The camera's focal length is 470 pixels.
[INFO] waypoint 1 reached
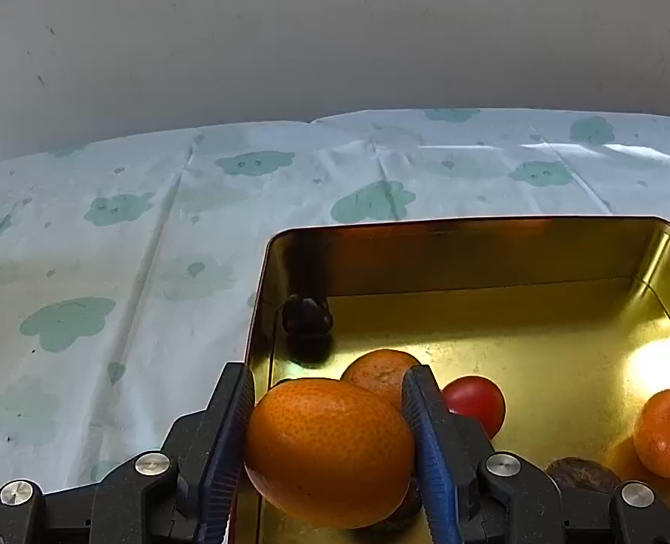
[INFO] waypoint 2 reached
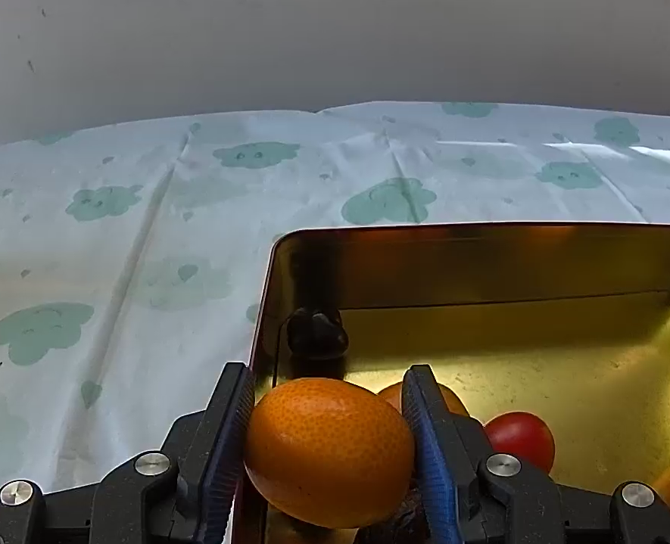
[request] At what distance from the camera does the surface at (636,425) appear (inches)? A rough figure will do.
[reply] 7 in
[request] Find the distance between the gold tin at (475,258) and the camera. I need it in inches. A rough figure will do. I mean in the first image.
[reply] 10 in
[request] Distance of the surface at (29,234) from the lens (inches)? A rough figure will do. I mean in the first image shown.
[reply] 13 in
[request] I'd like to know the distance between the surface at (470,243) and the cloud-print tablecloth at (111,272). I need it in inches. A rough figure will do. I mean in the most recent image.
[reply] 8 in
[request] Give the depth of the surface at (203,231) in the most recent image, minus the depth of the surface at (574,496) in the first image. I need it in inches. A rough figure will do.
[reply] 8 in
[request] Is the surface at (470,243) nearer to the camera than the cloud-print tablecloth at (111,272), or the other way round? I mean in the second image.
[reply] The surface at (470,243)
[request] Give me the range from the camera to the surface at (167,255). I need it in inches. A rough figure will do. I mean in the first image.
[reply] 12 in
